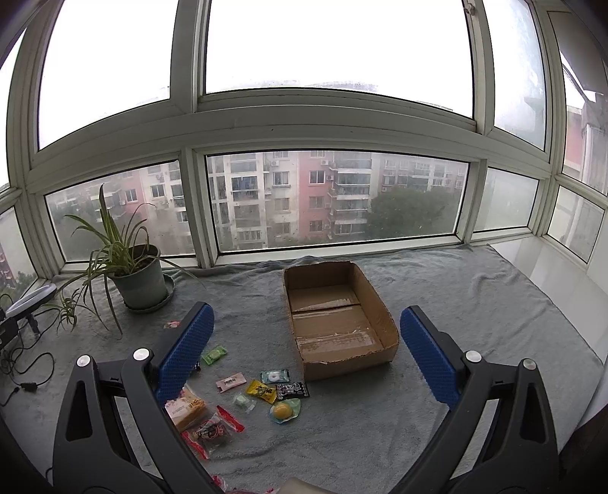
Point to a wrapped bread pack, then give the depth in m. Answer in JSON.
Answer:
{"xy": [187, 408], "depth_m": 0.240}

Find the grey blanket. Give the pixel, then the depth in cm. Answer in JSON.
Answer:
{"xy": [475, 311], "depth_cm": 44.7}

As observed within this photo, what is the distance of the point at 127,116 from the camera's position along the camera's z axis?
381 mm

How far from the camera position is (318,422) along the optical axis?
26.7cm

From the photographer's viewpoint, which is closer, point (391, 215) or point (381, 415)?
point (381, 415)

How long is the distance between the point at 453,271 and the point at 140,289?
834mm

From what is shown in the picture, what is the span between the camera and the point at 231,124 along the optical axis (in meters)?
0.443

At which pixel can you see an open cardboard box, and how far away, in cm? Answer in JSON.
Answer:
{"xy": [334, 315], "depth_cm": 47.4}

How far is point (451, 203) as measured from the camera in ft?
2.344

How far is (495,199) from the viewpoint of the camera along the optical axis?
2.454ft

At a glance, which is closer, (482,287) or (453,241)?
(482,287)

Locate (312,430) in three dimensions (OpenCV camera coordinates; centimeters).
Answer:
(1.0, 27.3, 25.4)

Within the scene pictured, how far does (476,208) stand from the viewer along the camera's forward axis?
0.673m

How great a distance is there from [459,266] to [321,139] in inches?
22.13

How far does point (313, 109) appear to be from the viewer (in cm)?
45.4

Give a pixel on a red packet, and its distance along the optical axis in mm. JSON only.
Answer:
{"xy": [211, 431], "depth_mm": 221}

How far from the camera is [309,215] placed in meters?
0.651

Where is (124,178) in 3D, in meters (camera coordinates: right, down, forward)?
(-0.503, -0.172, 0.495)

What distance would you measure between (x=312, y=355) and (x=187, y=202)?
1.442ft

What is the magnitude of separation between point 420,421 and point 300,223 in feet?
1.833

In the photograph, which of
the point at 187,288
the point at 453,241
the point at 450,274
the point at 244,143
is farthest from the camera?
the point at 453,241
